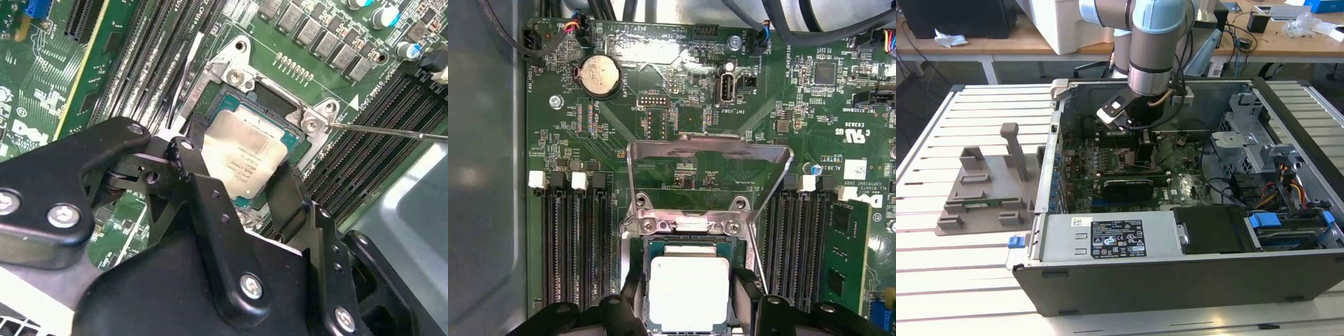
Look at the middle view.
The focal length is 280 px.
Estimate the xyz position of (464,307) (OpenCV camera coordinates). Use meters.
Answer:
(-0.083, 0.054, 0.110)

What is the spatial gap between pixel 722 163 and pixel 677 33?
75 millimetres

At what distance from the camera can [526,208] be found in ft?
0.500

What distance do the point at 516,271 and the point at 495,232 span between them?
31 millimetres

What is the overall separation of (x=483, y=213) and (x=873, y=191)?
0.206m

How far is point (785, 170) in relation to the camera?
10.6 centimetres

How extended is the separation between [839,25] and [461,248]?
0.228 metres

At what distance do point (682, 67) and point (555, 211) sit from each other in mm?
106

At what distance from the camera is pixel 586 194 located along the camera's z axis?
0.149 meters

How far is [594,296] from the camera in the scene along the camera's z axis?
15.8 centimetres

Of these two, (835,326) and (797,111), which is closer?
(835,326)

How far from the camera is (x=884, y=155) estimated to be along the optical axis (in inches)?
6.33

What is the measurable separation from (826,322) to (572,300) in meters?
0.129

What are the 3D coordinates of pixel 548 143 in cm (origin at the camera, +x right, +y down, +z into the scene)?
(-6.7, -1.6, 15.2)

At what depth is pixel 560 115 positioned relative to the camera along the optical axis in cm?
15.1

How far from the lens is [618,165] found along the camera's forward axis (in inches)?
6.09

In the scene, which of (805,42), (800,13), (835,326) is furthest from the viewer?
(800,13)

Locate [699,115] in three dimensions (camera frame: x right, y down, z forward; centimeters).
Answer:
(1.6, -3.2, 15.5)

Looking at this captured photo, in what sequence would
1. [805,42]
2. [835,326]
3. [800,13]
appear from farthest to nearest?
[800,13] → [805,42] → [835,326]

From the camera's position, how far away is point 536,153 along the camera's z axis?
15.2cm

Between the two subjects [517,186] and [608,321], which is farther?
[517,186]

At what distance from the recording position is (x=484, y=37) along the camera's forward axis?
11.7cm

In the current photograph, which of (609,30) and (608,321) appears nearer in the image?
(608,321)
